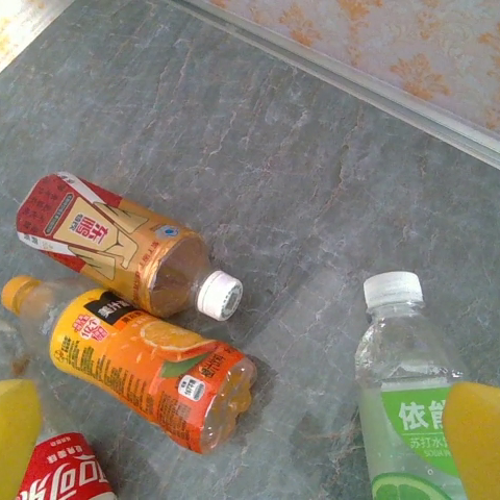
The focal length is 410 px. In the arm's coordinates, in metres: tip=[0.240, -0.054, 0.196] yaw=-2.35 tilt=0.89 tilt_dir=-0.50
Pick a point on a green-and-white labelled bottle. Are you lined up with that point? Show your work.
Green-and-white labelled bottle: at (408, 417)
Going straight down, the gripper lands at: (338, 409)
Error right in the picture ≈ 0.040 m
Error up in the picture ≈ -0.004 m
Picture right, in the arm's axes = (cos(yaw), sin(yaw)) = (cos(-2.35), sin(-2.35)) = (-0.703, -0.711)
Picture up, in the arm's axes = (-sin(yaw), cos(yaw)) = (0.711, -0.703)
Move = error right · picture right + error up · picture up = 0.040 · (-0.703, -0.711) + (-0.004) · (0.711, -0.703) = (-0.031, -0.026) m
Goal = tip + move = (0.240, -0.054) + (-0.031, -0.026) = (0.209, -0.080) m
Length of the move = √((-0.031)² + (-0.026)²) = 0.040 m
Lined up (within 0.02 m)? 0.040 ≥ 0.02, so no
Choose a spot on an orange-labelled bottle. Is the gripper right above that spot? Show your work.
Orange-labelled bottle: at (148, 370)
Going straight down, the gripper lands at: (338, 409)
Error right in the picture ≈ -0.098 m
Error up in the picture ≈ 0.021 m
Picture right, in the arm's axes = (cos(yaw), sin(yaw)) = (cos(-2.35), sin(-2.35)) = (-0.703, -0.711)
Picture up, in the arm's axes = (-sin(yaw), cos(yaw)) = (0.711, -0.703)
Move = error right · picture right + error up · picture up = -0.098 · (-0.703, -0.711) + 0.021 · (0.711, -0.703) = (0.084, 0.055) m
Goal = tip + move = (0.240, -0.054) + (0.084, 0.055) = (0.324, 0.001) m
Length of the move = √(0.084² + 0.055²) = 0.100 m
Lined up (within 0.02 m)? 0.100 ≥ 0.02, so no
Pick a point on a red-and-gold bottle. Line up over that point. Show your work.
Red-and-gold bottle: at (117, 245)
Going straight down, the gripper lands at: (338, 409)
Error right in the picture ≈ -0.127 m
Error up in the picture ≈ 0.103 m
Picture right, in the arm's axes = (cos(yaw), sin(yaw)) = (cos(-2.35), sin(-2.35)) = (-0.703, -0.711)
Picture up, in the arm's axes = (-sin(yaw), cos(yaw)) = (0.711, -0.703)
Move = error right · picture right + error up · picture up = -0.127 · (-0.703, -0.711) + 0.103 · (0.711, -0.703) = (0.163, 0.018) m
Goal = tip + move = (0.240, -0.054) + (0.163, 0.018) = (0.403, -0.036) m
Length of the move = √(0.163² + 0.018²) = 0.164 m
Lined up already (within 0.02 m)? 0.164 ≥ 0.02, so no
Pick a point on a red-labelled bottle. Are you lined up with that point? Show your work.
Red-labelled bottle: at (65, 474)
Going straight down, the gripper lands at: (338, 409)
Error right in the picture ≈ -0.158 m
Error up in the picture ≈ -0.036 m
Picture right, in the arm's axes = (cos(yaw), sin(yaw)) = (cos(-2.35), sin(-2.35)) = (-0.703, -0.711)
Picture up, in the arm's axes = (-sin(yaw), cos(yaw)) = (0.711, -0.703)
Move = error right · picture right + error up · picture up = -0.158 · (-0.703, -0.711) + (-0.036) · (0.711, -0.703) = (0.085, 0.138) m
Goal = tip + move = (0.240, -0.054) + (0.085, 0.138) = (0.325, 0.084) m
Length of the move = √(0.085² + 0.138²) = 0.162 m
Lined up (within 0.02 m)? 0.162 ≥ 0.02, so no
